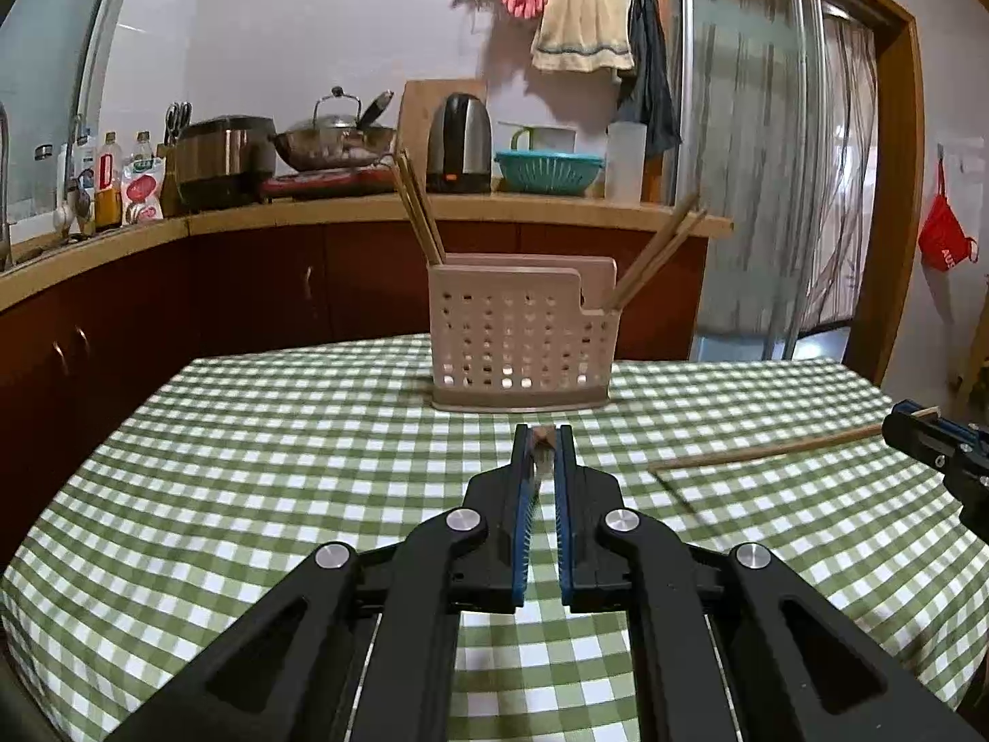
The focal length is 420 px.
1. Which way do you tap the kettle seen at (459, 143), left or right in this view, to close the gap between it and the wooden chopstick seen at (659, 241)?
right
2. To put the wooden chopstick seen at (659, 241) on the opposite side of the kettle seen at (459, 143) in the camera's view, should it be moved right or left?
left
